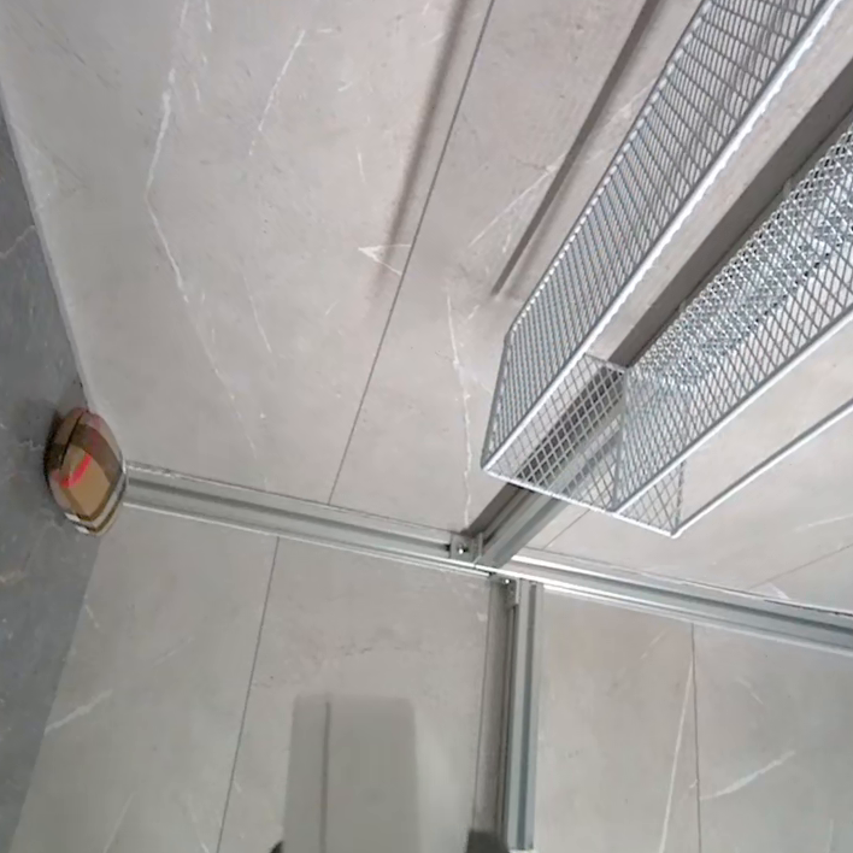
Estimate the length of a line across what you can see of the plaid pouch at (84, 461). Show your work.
True size ≈ 9.8 cm
Edges: (84, 407), (84, 529)
Apparent size = 529 − 407 = 122 px
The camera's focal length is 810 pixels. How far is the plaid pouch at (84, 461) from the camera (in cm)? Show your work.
Depth = focal length × true size / apparent size = 810 × 9.8 / 122 = 65.1 cm
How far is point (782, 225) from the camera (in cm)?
40.8
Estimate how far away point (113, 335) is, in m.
0.650
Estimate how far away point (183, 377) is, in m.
0.695
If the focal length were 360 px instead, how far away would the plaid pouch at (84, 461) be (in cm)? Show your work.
Depth = focal length × true size / apparent size = 360 × 9.8 / 122 = 28.9 cm
